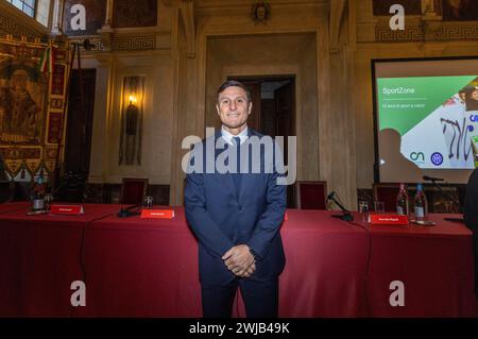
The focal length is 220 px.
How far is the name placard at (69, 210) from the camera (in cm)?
195.8
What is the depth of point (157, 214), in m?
1.923
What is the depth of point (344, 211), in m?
1.938
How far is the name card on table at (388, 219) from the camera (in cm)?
173.0
